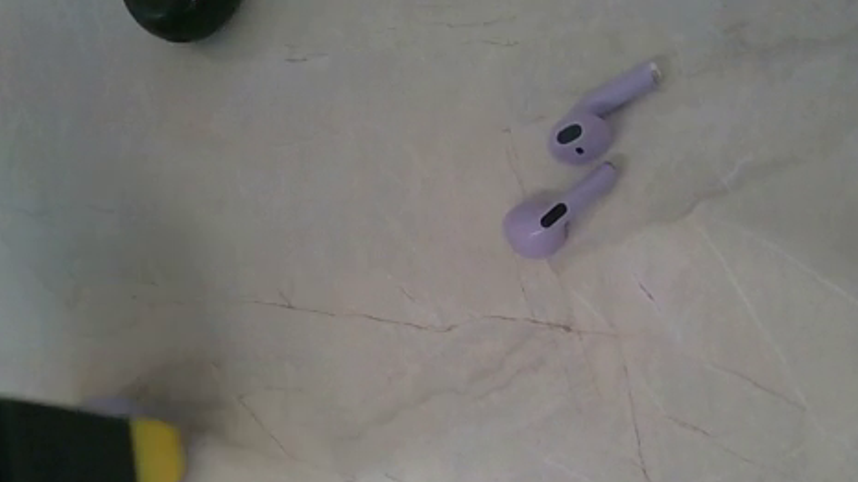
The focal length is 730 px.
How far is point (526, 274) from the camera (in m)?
0.203
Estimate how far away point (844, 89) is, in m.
0.165
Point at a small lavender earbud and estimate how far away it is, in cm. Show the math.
Position in the image: (537, 222)
Edges: (510, 241), (608, 192)
Span in the image = √((608 - 510)² + (241 - 192)²) = 110 px
Actual span ≈ 2.9 cm
Distance from the camera = focal length × actual span / span in the image = 730 × 2.9 / 110 = 19.2 cm
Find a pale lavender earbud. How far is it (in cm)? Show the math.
Position in the image: (582, 135)
Edges: (561, 160), (652, 61)
Span in the image = √((652 - 561)² + (160 - 61)²) = 134 px
Actual span ≈ 3.3 cm
Distance from the camera = focal length × actual span / span in the image = 730 × 3.3 / 134 = 18.0 cm
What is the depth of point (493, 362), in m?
0.209
